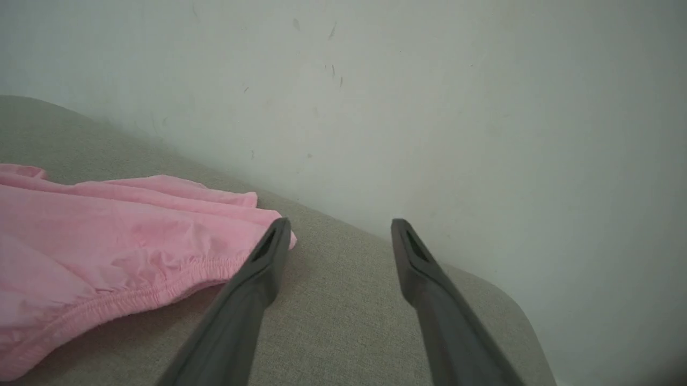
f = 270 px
Input: Which is further into the scene, the surface at (80, 173) or the surface at (394, 180)?
Output: The surface at (394, 180).
Input: Which sits further from the lens, the surface at (620, 328) or the surface at (472, 90)?
Output: The surface at (620, 328).
Input: Is it the surface at (180, 212) or the surface at (243, 90) that's closer to the camera?
Output: The surface at (180, 212).
Input: does the surface at (275, 115) sit further than 30 centimeters away from the lens
Output: Yes.
